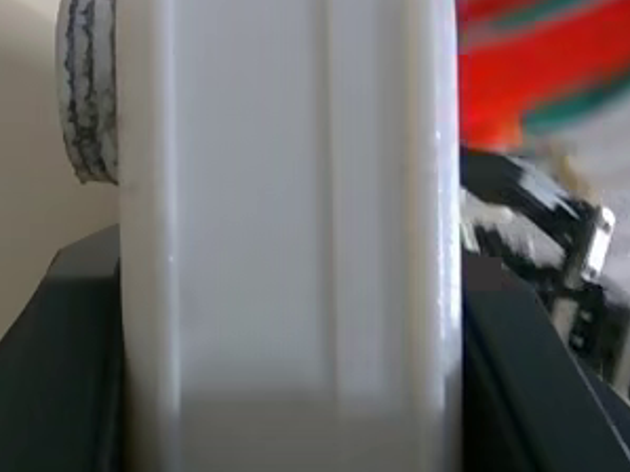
Would the surface at (312,100) be more than 3.5 centimeters from the camera in this shot?
Yep.
Please determine how far apart the surface at (414,447) and the surface at (312,100) are.
2.8 centimeters.
Kindly provide the distance between the surface at (329,420) and the surface at (211,209).
1.9 centimeters.
Say how far the surface at (274,167) is from the surface at (169,222).
0.9 centimeters.
